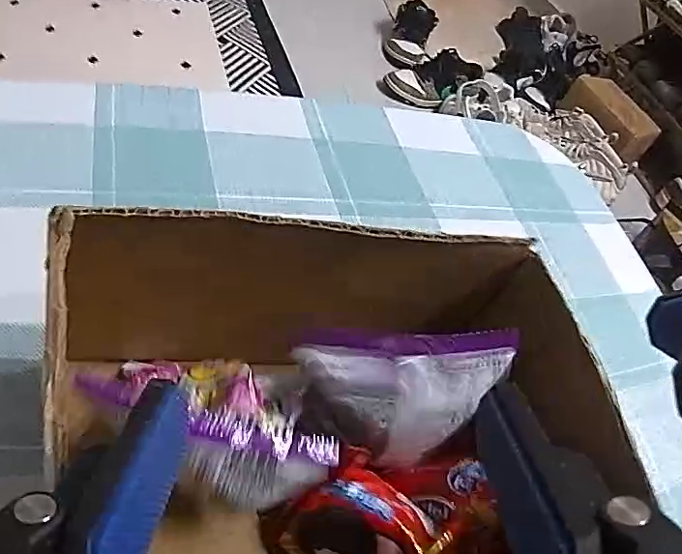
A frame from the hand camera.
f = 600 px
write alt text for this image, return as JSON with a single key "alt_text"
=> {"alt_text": "Gripper fingers reaching into an open cardboard box of packaged snacks on a checked tablecloth, with shoes on the floor behind."}
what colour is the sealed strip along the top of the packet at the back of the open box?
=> Purple
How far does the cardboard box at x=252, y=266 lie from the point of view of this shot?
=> Somewhere near 9.7 inches.
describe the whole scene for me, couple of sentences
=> An open cardboard box holding several shiny packets sits on a table covered with a checked cloth, and two gripper fingers reach in from the bottom of the frame. On the floor beyond the table there are a number of shoes, a smaller brown box and part of a patterned mat.
